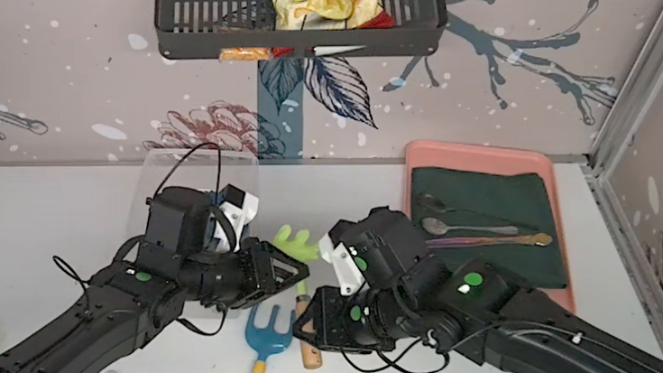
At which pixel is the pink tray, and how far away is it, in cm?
(508, 161), 121.3 cm
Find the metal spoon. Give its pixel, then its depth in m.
(432, 224), 1.110 m
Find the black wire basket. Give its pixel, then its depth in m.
(202, 5), 0.964 m
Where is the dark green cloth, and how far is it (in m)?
(501, 225), 1.132 m
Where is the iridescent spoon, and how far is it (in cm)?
(543, 237), 110.5 cm
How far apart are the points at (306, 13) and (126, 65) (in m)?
0.375
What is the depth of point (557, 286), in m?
1.050
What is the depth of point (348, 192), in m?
1.210
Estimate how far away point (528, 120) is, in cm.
123.2
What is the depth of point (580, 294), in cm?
103.9
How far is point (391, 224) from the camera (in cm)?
60.8
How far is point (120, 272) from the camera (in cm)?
66.3
